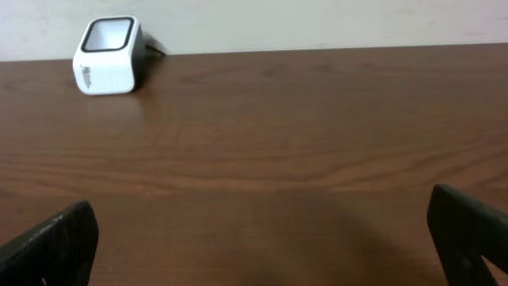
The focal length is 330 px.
Question: How far in the gripper's pointing direction does the white barcode scanner at pixel (108, 64) lie beyond the fingertips in millimetres?
Answer: 378

Question: The white barcode scanner at pixel (108, 64), relative to the gripper: left side or right side?
Answer: left

